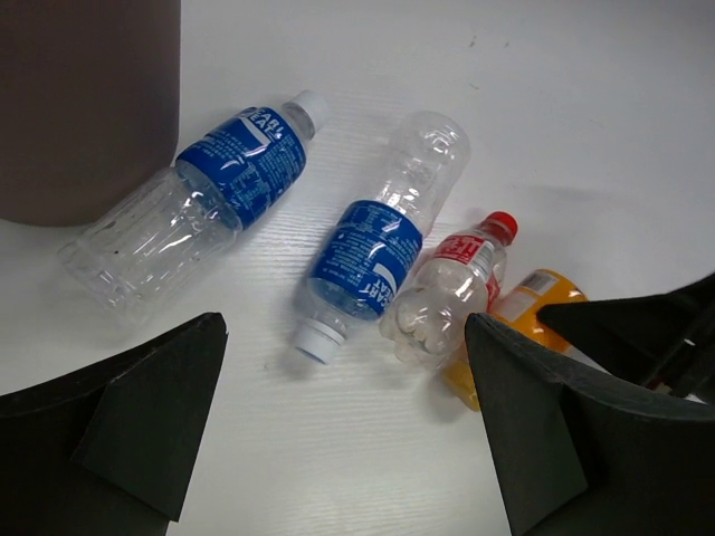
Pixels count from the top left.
If the image were rotated 180 degrees in its own plane, which side of the orange bottle at pixel (x=544, y=287) would the white-capped bottle at pixel (x=369, y=256) be on, left or right? Answer: right
When the wrist drifts right in the image from above the orange bottle at pixel (x=544, y=287), is it going toward or away from the white-capped bottle at pixel (x=369, y=256)? Answer: away from
